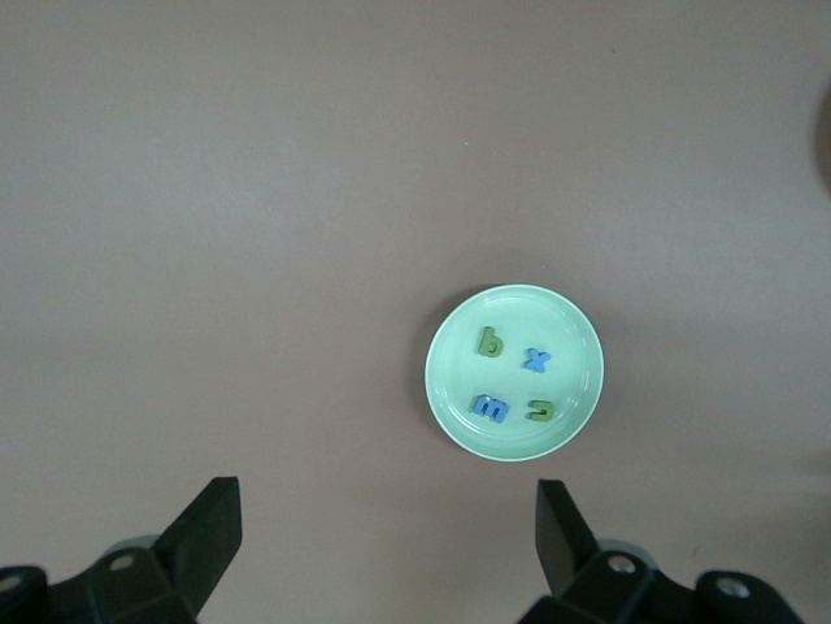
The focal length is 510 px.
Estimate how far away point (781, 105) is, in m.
0.561
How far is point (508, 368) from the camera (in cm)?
57.6
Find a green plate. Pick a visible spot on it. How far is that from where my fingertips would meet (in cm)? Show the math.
Where the fingertips would meet: at (388, 508), depth: about 16.4 cm
Green plate: at (509, 406), depth: about 58.2 cm
Forward = object depth - fingertip depth = 58.2 - 16.4 = 41.8 cm
Right of the fingertips: about 11.4 cm
Down from the fingertips: about 4.0 cm
Total distance = sqrt(forward^2 + right^2 + down^2) = sqrt(41.8^2 + 11.4^2 + 4.0^2) = 43.5 cm
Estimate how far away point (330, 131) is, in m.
0.536
